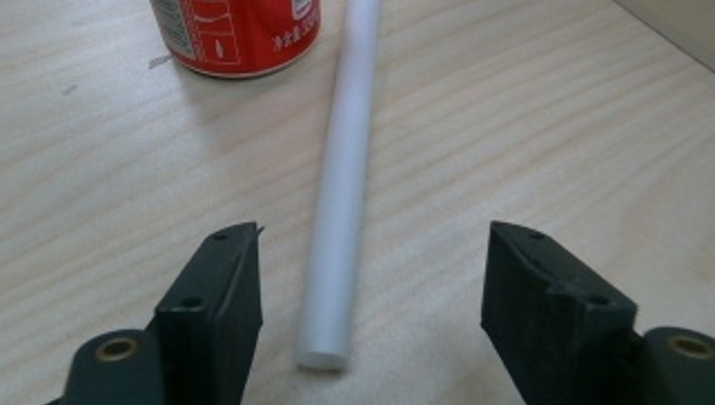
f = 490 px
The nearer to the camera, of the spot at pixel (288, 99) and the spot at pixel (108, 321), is the spot at pixel (108, 321).
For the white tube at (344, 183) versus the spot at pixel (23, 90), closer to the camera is the white tube at (344, 183).
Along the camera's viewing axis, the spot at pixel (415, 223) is 136 mm out.
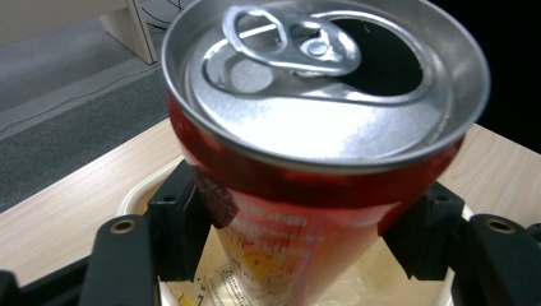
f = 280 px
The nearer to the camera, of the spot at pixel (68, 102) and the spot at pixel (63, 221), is the spot at pixel (63, 221).
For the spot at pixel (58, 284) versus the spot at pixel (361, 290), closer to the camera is the spot at pixel (58, 284).
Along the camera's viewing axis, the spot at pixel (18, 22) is 1071 mm out.
